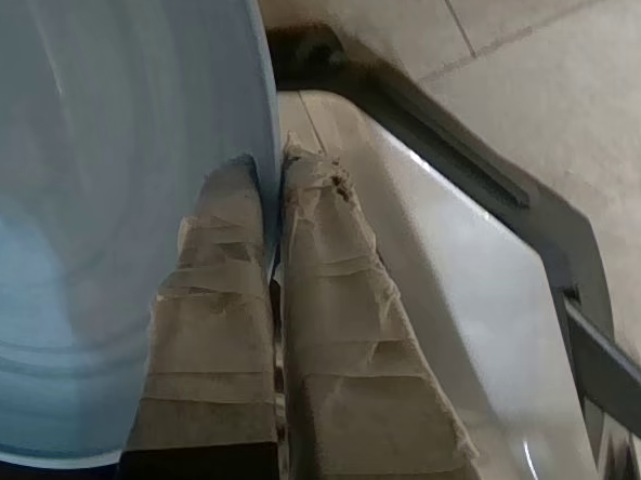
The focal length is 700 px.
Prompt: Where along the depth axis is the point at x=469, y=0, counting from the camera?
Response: roughly 23.7 inches

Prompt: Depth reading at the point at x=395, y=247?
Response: roughly 16.9 inches

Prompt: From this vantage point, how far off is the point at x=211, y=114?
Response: roughly 5.4 inches

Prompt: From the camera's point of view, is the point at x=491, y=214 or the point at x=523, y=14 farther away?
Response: the point at x=523, y=14

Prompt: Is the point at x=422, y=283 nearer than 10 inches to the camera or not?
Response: no

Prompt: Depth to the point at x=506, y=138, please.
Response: roughly 25.2 inches

